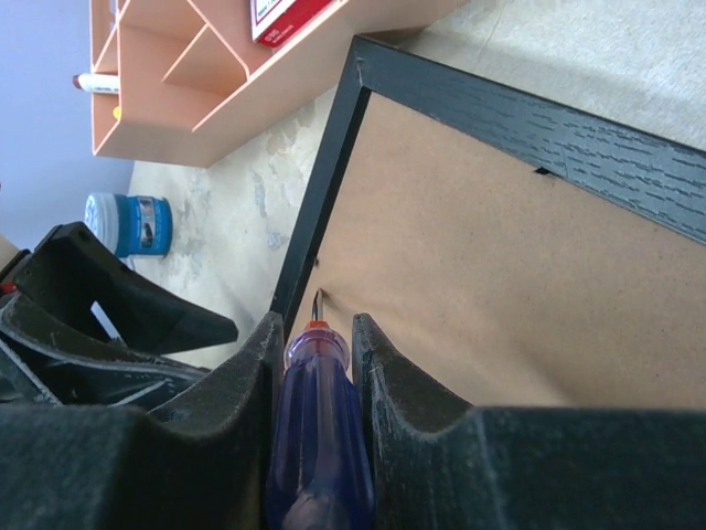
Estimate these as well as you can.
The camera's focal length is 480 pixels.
Prompt: Of pixel [627, 32] and pixel [169, 320], which has the smaller depth?
Response: pixel [627, 32]

Prompt: Of pixel [693, 208] and pixel [450, 40], which has the smaller depth?
Response: pixel [693, 208]

Prompt: Of pixel [100, 298] and pixel [325, 151], which has the smaller depth?
Response: pixel [325, 151]

Prompt: Guess how far pixel [98, 305] is from the lens.
Response: around 29.0 centimetres

Prompt: How far from pixel [169, 320] is pixel [450, 40]?
Response: around 22.6 centimetres

Prompt: What's the as-the-crow-flies distance from pixel [100, 298] to pixel [627, 32]?
Response: around 29.0 centimetres

Prompt: Estimate how far pixel [693, 208] lies from pixel [325, 151] in the physical scene.
Response: around 14.8 centimetres

